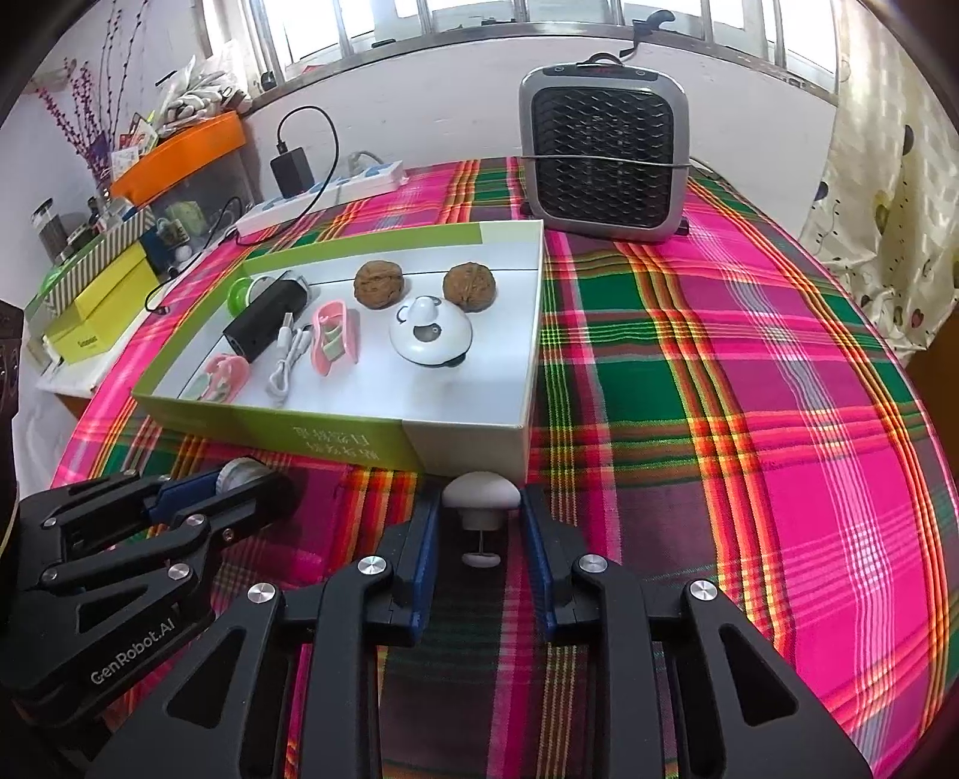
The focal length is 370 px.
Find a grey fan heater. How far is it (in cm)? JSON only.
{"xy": [604, 128], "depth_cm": 17.5}
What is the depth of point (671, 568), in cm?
10.3
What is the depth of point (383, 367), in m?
0.18
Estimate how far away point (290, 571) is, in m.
0.12
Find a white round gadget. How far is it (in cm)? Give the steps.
Pixel: (431, 331)
Endpoints: (395, 315), (468, 349)
Apparent span = √((468 - 395)² + (349 - 315)²) = 81 px
Physical span ≈ 3.9 cm
Depth = focal length · physical span / apparent span = 370 · 3.9 / 81 = 17.8 cm
